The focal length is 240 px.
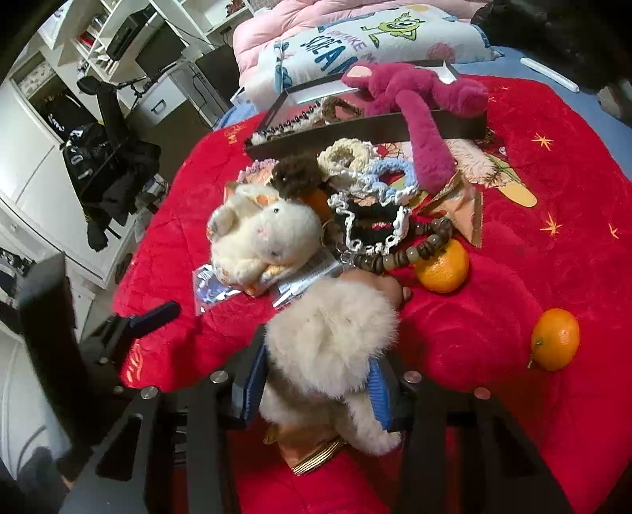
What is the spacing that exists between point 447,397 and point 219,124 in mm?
744

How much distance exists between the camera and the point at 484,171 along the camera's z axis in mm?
180

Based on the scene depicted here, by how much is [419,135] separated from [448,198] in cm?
6.9

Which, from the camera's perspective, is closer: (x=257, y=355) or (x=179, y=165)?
(x=257, y=355)

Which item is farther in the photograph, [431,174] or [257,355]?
[431,174]

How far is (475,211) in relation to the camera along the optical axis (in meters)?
0.155

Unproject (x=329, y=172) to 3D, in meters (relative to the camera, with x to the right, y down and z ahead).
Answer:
(0.013, -0.088, 0.212)

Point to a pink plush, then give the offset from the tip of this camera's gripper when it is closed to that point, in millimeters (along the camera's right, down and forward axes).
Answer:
(419, 103), offset (102, -201, 56)

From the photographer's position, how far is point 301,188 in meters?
0.172

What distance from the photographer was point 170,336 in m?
0.234

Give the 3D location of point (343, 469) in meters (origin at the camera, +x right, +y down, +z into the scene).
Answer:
(0.018, 0.129, 0.116)

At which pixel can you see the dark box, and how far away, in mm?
[375,127], 234 mm

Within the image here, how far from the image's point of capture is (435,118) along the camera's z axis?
200mm

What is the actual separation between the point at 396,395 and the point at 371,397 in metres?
0.017

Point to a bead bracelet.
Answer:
(415, 249)

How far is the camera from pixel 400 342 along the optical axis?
148 mm

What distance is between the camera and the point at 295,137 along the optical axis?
269 mm

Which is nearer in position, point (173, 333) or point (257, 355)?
point (257, 355)

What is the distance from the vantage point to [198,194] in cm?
37.2

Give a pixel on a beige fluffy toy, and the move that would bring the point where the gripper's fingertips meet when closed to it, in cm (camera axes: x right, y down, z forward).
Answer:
(332, 348), offset (0.6, -0.4, -3.5)

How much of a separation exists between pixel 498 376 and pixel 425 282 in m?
0.083
